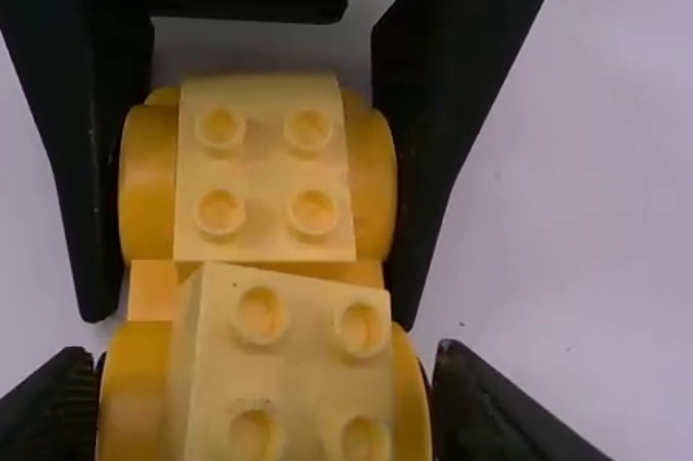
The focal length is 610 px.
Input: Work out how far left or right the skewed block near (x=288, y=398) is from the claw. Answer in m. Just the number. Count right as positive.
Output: 0.004
